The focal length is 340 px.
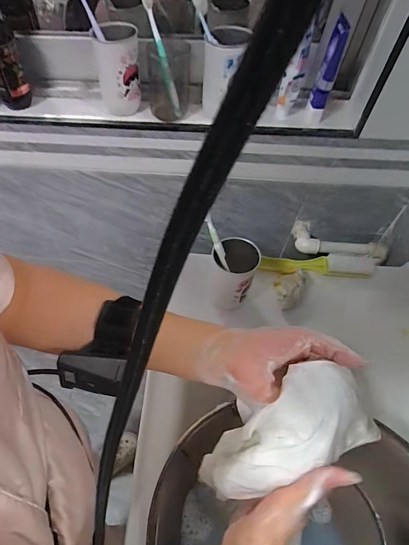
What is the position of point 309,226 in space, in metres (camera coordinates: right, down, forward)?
(0.248, -0.102, 0.883)

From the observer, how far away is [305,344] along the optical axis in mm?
315

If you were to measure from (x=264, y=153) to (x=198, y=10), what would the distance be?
0.280 m

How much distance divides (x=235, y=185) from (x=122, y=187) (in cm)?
25.0

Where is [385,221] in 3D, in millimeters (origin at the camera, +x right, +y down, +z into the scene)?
(417, -109, 872)

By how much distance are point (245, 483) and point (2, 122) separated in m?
0.758

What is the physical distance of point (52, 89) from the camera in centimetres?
73.6

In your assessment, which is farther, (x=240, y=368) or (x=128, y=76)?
(x=128, y=76)

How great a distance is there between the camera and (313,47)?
72.9 centimetres

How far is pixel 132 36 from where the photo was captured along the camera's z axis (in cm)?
64.5

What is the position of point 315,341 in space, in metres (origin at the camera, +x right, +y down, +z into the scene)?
(0.099, 0.065, 0.315)

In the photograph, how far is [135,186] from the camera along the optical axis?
0.790 meters

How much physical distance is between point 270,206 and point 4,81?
58.8cm

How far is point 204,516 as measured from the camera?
0.461 m

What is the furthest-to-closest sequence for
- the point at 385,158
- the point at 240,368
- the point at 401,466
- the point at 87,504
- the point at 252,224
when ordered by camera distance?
1. the point at 252,224
2. the point at 385,158
3. the point at 401,466
4. the point at 87,504
5. the point at 240,368

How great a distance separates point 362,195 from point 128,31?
56.5cm

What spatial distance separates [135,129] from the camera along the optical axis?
2.282 feet

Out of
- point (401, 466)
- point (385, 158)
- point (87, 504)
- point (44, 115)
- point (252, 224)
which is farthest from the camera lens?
point (252, 224)

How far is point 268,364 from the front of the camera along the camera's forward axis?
1.011ft

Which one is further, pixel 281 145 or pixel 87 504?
pixel 281 145

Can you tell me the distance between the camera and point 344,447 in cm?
32.7

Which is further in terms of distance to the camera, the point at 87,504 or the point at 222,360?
the point at 87,504

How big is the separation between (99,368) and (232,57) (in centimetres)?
58.2
